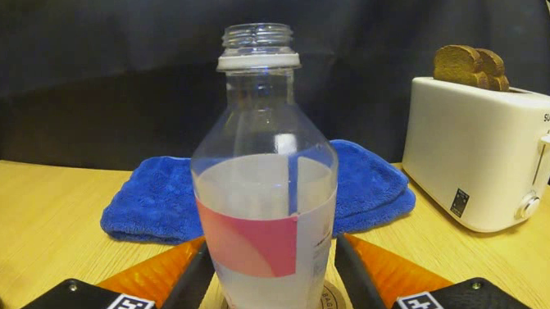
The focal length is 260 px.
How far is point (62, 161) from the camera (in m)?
0.386
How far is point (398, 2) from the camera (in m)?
0.351
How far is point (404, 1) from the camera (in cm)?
35.1
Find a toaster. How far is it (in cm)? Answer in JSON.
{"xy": [484, 134], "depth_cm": 18.3}
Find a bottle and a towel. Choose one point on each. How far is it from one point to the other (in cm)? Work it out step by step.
Bottle: pixel (265, 156), depth: about 8.4 cm
Towel: pixel (152, 211), depth: about 23.8 cm
Difference across the image: about 15.0 cm
Depth difference = 23.8 - 8.4 = 15.4 cm
Distance = sqrt(difference across the image^2 + depth difference^2) = sqrt(15.0^2 + 15.4^2) = 21.5 cm
